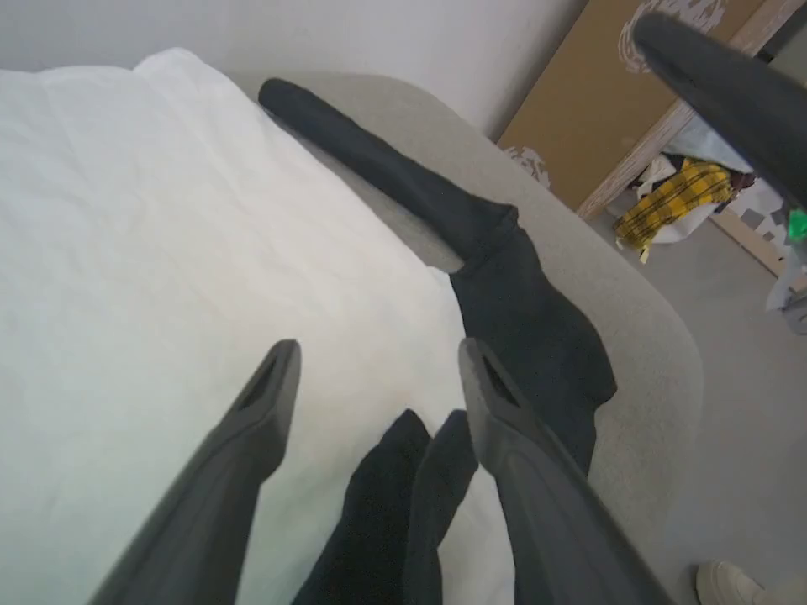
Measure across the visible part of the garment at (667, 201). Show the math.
Real span ≈ 33.5 cm
Edges: (615, 232), (725, 169)
Apparent span = √((725 − 615)² + (232 − 169)²) = 127 px
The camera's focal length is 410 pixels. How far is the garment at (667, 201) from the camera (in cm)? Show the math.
Depth = focal length × real span ÷ apparent span = 410 × 33.5 ÷ 127 = 108.1 cm
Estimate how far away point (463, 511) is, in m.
0.183
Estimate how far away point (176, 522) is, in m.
0.057
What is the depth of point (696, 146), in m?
1.058
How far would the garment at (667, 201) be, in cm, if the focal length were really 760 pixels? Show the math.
Depth = focal length × real span ÷ apparent span = 760 × 33.5 ÷ 127 = 200.5 cm
